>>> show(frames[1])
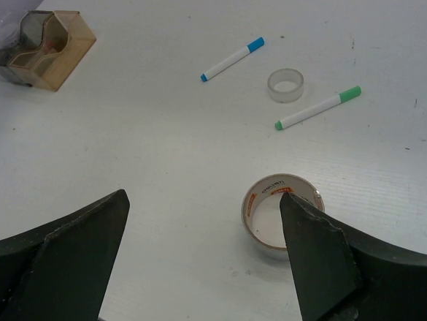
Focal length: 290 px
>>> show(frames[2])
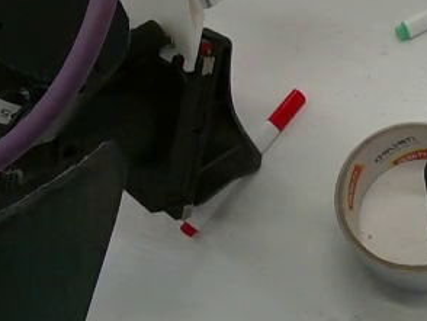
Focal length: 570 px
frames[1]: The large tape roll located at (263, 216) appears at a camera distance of 0.340m.
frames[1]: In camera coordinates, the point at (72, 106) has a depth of 0.542m.
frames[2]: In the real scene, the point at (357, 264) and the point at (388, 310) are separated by 0.031m, point to point.
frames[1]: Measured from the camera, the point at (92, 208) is 0.115m away.
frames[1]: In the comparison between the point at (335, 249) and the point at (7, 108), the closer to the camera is the point at (335, 249).
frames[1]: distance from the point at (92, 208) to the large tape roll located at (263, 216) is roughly 0.254m
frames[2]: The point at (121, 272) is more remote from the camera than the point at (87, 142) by 0.142m.
